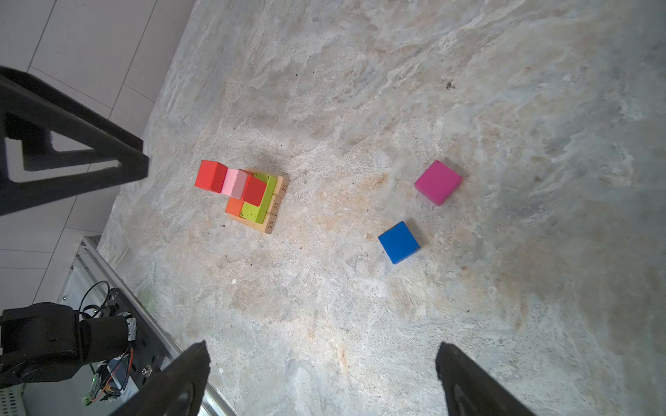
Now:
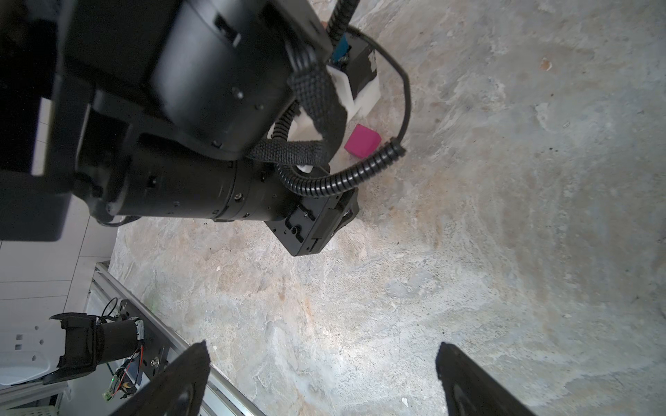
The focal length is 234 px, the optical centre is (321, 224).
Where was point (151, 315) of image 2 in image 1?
[145, 314]
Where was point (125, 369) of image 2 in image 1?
[109, 367]
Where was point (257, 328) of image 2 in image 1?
[277, 362]
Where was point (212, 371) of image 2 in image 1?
[215, 396]
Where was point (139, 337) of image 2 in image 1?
[131, 338]
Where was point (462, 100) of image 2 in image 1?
[574, 163]
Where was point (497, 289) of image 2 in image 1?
[593, 399]
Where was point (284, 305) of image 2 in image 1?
[313, 346]
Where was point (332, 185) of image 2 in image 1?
moved
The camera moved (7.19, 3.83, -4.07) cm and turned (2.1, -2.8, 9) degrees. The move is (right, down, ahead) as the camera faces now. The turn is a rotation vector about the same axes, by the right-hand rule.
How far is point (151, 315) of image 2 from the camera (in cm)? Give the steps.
Same point in image 1: (145, 314)
Lens distortion: small
Corrected for the turn = (145, 314) rotated by (-2.1, 2.8, -9) degrees = (176, 346)
Disparity in y = 346 - 315 = 31 px
Pixels from centre = 346 - 224 = 122 px
Depth = (focal length × move down - pixels from centre × move ahead) / disparity = (234 × 3.83 - 122 × (-4.07)) / 31 = (896.22 - (-496.54)) / 31 = 1392.76 / 31 = 44.9 cm
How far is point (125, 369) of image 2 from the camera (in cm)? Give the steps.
Same point in image 1: (109, 367)
Lens distortion: small, but non-square pixels can throw off triangulation
Depth ≈ 44.2 cm
